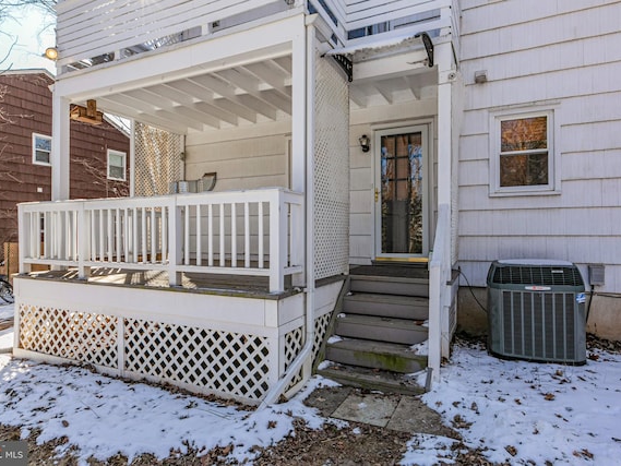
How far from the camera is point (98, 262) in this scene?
436 centimetres

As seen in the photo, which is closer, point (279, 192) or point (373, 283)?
point (279, 192)

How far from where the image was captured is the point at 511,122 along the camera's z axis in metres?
4.95

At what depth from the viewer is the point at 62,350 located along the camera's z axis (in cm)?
462

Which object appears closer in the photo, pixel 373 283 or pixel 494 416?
pixel 494 416

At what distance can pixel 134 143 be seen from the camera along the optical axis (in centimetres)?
672

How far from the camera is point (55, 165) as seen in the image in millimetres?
5071

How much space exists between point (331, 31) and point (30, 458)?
4.49m

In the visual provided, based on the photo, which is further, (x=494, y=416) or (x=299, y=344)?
(x=299, y=344)

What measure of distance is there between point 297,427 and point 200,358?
1311mm

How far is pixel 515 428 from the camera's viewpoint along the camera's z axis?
2.71 meters

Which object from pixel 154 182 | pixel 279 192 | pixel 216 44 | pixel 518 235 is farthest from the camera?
pixel 154 182

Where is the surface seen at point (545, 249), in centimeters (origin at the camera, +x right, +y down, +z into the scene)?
(275, 19, 474)

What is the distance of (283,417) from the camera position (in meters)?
2.97

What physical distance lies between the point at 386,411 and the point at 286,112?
458cm

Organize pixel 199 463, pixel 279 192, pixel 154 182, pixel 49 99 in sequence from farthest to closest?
1. pixel 49 99
2. pixel 154 182
3. pixel 279 192
4. pixel 199 463

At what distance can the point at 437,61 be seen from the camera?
4.01 metres

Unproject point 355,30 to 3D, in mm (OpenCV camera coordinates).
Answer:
(527, -2402, 4728)

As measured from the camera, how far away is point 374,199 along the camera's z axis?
5687 millimetres

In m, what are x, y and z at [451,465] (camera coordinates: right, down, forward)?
(0.83, 1.37, 2.38)

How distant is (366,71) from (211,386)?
11.8 ft

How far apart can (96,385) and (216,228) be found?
11.1 feet

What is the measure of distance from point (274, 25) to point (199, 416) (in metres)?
3.52
